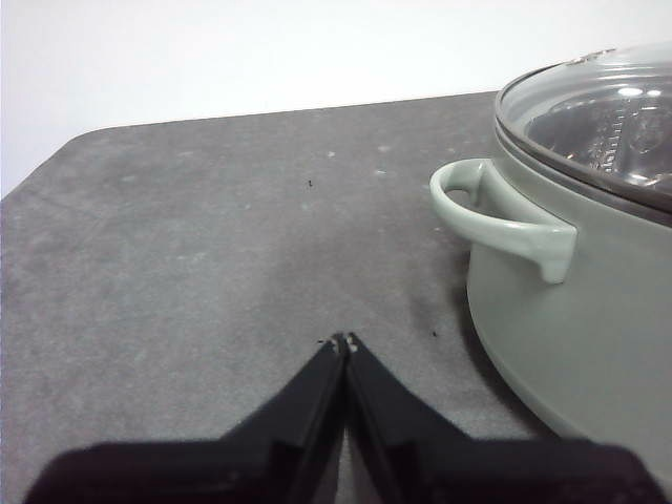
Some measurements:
From the camera's point of view, is the spot at (x=575, y=146) or the spot at (x=110, y=232) farther away? The spot at (x=110, y=232).
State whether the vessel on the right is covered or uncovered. It is covered with a clear lid.
Give me the depth of the point at (x=588, y=316). Measure in millimeters. A rough figure will do. Approx. 179 millimetres.
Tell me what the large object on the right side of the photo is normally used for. Cooking food
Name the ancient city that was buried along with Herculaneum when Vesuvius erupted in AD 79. Pompeii
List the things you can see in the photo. Pale green pot with clear lid, dark grey surface, black gripper fingers, white background
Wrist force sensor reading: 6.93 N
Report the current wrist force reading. The wrist force sensor reads 6.93 N.
